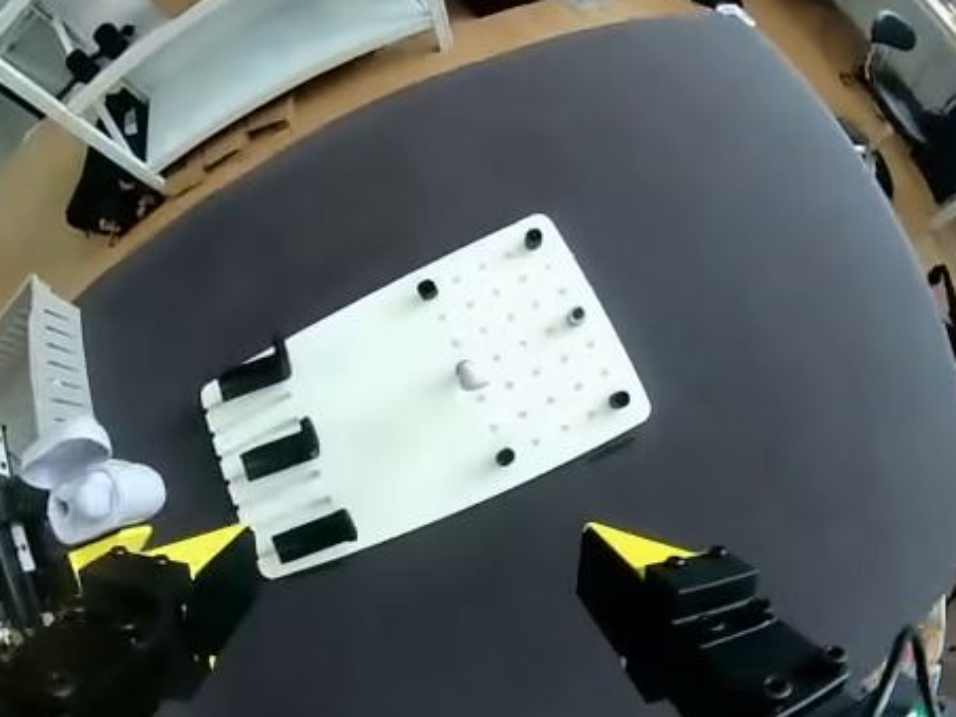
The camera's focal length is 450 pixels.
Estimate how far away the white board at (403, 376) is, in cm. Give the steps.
Real span ≈ 16.1 cm
Opposite edges: (365, 296), (466, 508)
Span in pixels = √((466 - 365)² + (508 - 296)²) = 235 px
Depth = focal length × real span / span in pixels = 450 × 16.1 / 235 = 30.8 cm
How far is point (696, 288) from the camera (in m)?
0.274
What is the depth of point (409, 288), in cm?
30.7
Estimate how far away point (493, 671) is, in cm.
26.0
